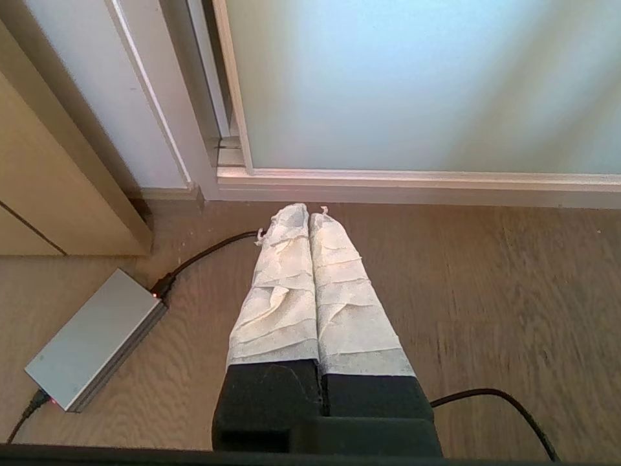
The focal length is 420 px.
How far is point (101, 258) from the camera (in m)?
0.784
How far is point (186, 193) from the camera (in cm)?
76.4
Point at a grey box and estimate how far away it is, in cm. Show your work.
Location: (75, 363)
Edges: (48, 393), (146, 290)
Size in the image = sqrt((146 - 48)^2 + (393 - 290)^2) = 142 px
Actual size: about 21.2 cm
Depth = focal length * actual size / size in the image = 420 * 21.2 / 142 = 62.7 cm
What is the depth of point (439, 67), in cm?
53.2
